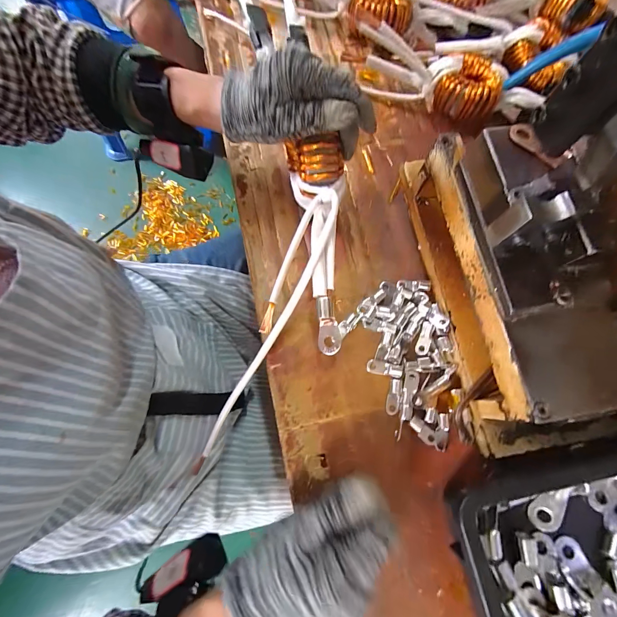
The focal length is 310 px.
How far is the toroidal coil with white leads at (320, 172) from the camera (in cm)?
28.2
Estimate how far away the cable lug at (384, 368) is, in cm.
29.6
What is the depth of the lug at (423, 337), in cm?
30.2
